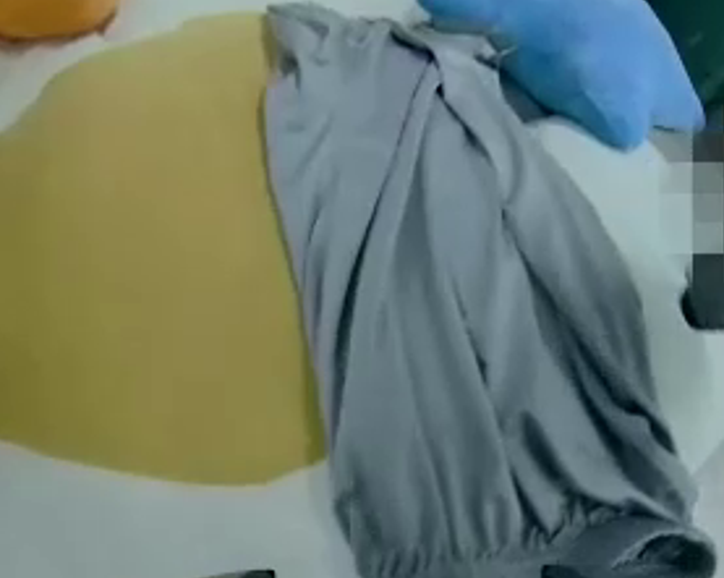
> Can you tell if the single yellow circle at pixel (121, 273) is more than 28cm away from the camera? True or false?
false
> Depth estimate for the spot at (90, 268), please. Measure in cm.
16.2cm or so.
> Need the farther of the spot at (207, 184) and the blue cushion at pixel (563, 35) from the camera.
The blue cushion at pixel (563, 35).
